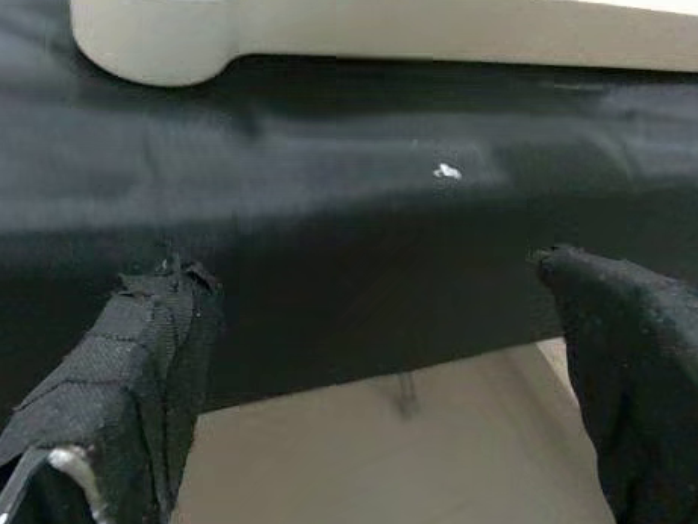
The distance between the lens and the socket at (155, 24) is 181 millimeters.
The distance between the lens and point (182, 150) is 188 millimeters.
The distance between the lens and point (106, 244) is 165 millimeters.
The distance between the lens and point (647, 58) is 321 millimeters.
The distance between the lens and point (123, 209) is 169 millimeters.
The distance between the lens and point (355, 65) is 246 millimeters.
